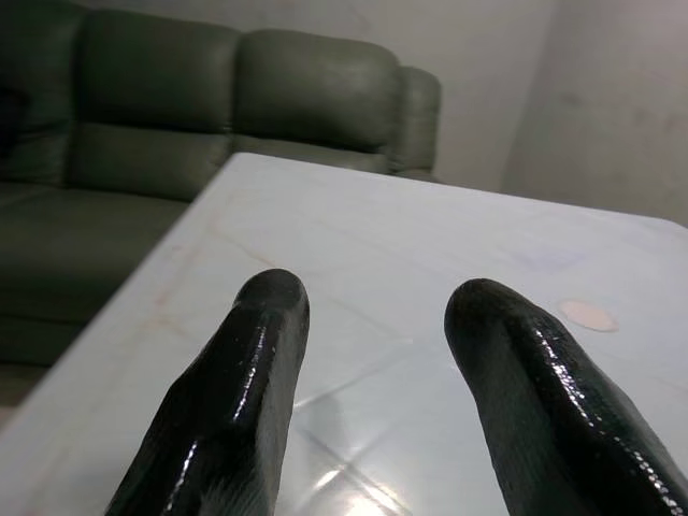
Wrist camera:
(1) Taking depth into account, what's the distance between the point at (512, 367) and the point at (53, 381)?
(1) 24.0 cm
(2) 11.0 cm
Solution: (1)
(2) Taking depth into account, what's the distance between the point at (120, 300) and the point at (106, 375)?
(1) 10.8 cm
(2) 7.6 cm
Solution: (2)
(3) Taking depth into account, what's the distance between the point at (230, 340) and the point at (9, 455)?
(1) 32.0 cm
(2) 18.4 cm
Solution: (2)
